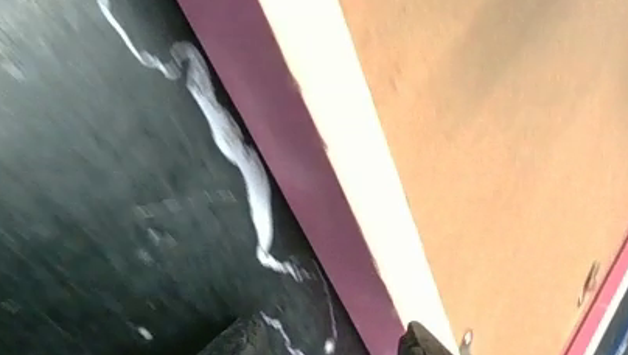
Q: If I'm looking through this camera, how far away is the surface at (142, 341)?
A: 4.9 in
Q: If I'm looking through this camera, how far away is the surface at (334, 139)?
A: 4.9 in
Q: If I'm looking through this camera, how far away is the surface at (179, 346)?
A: 5.2 in
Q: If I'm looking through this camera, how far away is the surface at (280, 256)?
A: 5.9 in
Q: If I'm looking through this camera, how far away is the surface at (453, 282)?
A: 8.4 in
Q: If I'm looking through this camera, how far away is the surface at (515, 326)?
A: 10.5 in
